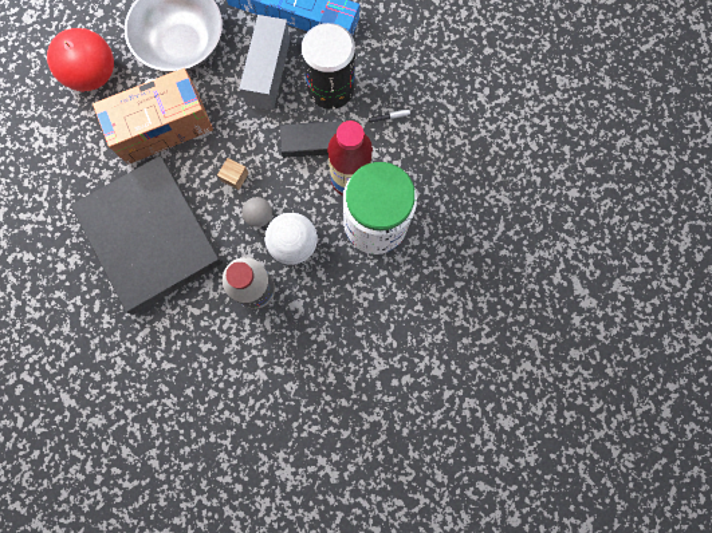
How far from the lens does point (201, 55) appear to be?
2.876 ft

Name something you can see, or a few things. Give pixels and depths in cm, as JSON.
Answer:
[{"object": "box", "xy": [153, 117], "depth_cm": 79.4}, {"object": "cube", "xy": [232, 173], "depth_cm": 82.9}, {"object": "can", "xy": [329, 64], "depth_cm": 75.4}, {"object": "ball", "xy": [291, 239], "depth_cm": 77.6}]

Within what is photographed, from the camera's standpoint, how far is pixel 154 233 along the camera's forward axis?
0.813 m

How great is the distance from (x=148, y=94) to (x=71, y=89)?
12.7 centimetres

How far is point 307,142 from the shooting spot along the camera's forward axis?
2.757ft

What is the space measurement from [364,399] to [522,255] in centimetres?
28.2

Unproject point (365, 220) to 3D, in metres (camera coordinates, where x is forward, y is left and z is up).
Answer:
(0.698, -0.010, 0.052)

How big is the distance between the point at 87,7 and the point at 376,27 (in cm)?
42.1

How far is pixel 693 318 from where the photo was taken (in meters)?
0.832

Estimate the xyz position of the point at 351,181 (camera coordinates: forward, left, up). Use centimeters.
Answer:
(70.5, 0.4, 9.6)

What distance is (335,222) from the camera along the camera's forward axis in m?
0.848

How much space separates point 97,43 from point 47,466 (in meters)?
0.545

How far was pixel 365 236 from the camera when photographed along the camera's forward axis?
739 millimetres

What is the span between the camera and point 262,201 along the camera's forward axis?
816mm

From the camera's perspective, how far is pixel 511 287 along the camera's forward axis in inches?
32.91

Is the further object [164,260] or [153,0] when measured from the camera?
[153,0]
